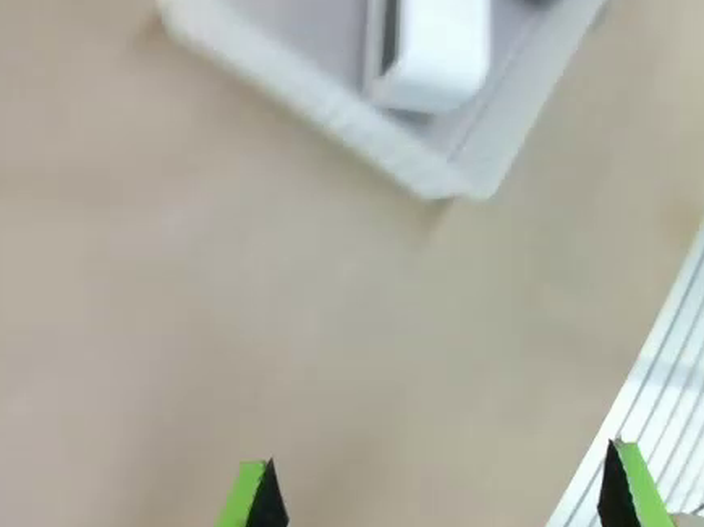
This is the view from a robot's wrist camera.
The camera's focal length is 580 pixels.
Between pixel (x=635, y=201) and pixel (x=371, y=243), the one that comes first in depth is pixel (x=371, y=243).
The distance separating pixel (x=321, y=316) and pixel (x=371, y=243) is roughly 5.4 centimetres.
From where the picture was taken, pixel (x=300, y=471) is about 33.1 centimetres away.
